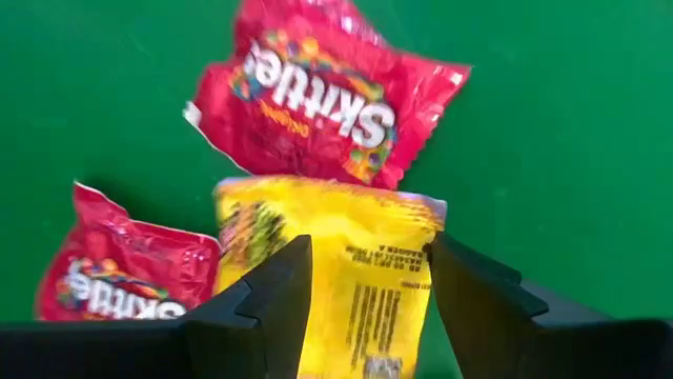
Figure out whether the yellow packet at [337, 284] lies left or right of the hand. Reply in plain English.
The yellow packet at [337, 284] lies to the gripper's left.
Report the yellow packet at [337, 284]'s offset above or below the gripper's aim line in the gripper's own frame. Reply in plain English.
From the hand camera's perspective, the yellow packet at [337, 284] is offset from the gripper centerline by 1.3 cm down.
